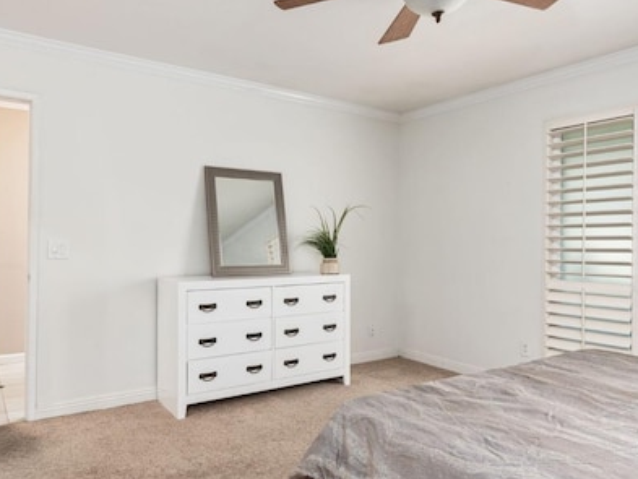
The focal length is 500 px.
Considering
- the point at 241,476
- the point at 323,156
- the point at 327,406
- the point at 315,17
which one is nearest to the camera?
the point at 241,476

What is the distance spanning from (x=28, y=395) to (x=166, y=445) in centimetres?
104

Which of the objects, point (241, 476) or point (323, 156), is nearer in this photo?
point (241, 476)

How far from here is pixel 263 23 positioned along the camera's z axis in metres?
2.98

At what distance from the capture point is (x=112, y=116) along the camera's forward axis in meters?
3.41

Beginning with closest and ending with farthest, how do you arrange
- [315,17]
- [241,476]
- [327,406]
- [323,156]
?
[241,476], [315,17], [327,406], [323,156]

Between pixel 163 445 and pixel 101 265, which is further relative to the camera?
pixel 101 265

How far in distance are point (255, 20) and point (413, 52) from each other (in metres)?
1.18

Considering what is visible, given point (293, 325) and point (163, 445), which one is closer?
point (163, 445)

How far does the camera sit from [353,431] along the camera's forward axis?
1.75 metres

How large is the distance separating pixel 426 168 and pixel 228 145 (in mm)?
1997

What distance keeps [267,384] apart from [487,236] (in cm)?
224

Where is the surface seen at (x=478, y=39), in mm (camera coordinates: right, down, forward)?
(1002, -1277, 3346)

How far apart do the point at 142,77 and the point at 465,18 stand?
2.19 metres

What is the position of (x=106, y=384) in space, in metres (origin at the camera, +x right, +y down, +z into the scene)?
(-1.48, 1.01, 3.35)

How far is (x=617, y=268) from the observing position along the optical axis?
3653mm

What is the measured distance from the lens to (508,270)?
427 cm

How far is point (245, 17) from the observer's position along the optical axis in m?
2.89

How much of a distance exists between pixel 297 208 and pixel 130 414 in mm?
2156

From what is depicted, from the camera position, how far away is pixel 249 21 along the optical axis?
9.68ft

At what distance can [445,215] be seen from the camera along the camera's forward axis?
4772 millimetres

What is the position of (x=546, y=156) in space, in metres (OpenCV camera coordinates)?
(1.71, -0.63, 4.03)

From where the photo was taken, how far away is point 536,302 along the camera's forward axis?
409 cm
